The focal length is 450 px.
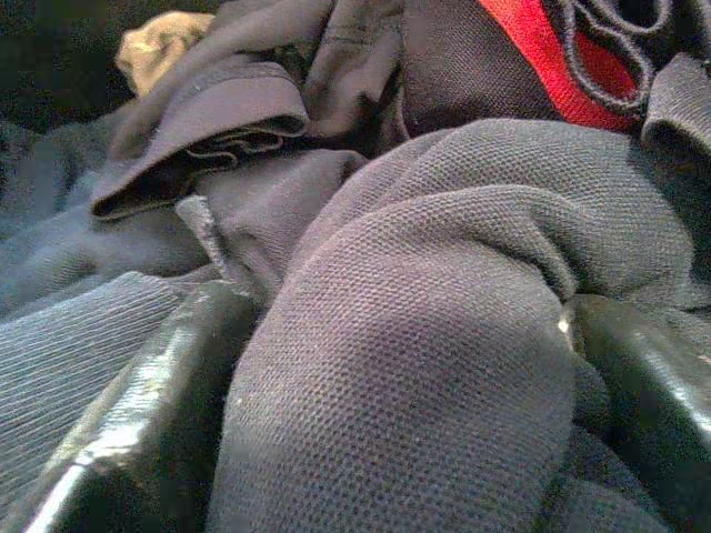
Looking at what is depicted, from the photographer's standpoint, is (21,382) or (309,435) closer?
(309,435)

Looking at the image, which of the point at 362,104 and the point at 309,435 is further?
the point at 362,104

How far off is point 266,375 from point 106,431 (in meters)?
0.02

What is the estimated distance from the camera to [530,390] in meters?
0.07

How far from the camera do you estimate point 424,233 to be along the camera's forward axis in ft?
0.24

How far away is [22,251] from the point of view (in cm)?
13.2

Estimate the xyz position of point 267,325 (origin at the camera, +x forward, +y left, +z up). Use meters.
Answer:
(0.073, 0.015, -0.010)

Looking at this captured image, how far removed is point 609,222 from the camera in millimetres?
88

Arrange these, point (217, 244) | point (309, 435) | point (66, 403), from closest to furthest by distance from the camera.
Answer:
point (309, 435) → point (66, 403) → point (217, 244)

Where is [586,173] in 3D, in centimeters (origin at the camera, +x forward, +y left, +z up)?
(8.9, -4.5, 1.8)

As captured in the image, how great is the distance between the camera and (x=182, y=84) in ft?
0.44

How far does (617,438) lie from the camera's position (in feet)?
0.25

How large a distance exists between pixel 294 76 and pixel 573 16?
0.274 ft

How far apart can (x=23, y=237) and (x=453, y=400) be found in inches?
5.51

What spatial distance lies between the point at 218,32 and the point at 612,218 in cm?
12.7

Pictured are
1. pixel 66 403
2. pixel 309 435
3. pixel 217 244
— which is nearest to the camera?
pixel 309 435

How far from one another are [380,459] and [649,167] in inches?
3.13

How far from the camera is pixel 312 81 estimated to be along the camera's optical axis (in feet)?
0.47

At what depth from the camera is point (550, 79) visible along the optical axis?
0.324ft

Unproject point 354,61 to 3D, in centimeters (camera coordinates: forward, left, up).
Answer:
(14.6, 0.1, 6.6)

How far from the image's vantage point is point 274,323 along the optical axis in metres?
0.07

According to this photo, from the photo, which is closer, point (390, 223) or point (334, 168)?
point (390, 223)
